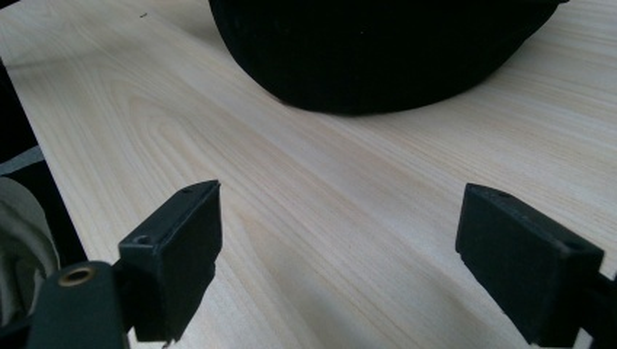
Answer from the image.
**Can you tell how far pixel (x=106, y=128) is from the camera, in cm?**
22.2 centimeters

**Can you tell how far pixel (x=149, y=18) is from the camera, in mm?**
333 millimeters

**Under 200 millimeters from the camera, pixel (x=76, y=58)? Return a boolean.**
false

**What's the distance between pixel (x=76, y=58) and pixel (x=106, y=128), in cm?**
14.9 centimeters

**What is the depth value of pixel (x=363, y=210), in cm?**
13.8 centimeters

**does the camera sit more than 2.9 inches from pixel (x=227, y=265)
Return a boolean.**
true

